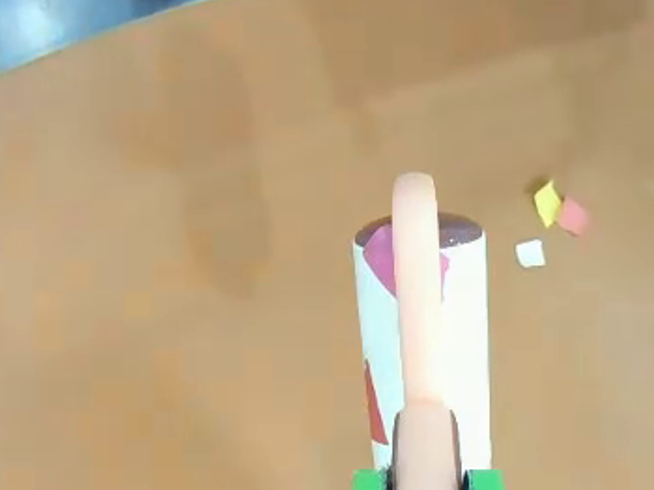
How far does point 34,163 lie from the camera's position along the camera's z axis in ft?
1.19

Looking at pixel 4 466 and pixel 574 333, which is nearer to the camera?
pixel 4 466

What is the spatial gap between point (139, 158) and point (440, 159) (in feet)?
0.63

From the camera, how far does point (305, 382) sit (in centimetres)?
41.4

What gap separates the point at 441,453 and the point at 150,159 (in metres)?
0.28

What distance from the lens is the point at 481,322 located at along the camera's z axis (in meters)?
0.20

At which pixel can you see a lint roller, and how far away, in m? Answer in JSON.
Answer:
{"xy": [423, 330], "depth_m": 0.174}

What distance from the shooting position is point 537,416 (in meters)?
0.47

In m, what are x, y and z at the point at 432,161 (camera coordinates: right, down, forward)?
(0.069, -0.056, 0.443)

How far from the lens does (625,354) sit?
19.59 inches

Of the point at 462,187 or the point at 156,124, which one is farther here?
the point at 462,187

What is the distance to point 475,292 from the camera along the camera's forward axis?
19.5 cm

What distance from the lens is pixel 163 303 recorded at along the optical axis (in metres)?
0.39

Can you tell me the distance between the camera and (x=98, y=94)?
37.5 centimetres

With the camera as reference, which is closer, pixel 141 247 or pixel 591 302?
pixel 141 247

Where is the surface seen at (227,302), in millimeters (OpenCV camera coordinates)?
(-59, 33, 399)

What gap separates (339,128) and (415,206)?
0.826ft

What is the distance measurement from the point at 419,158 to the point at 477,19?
0.11 metres
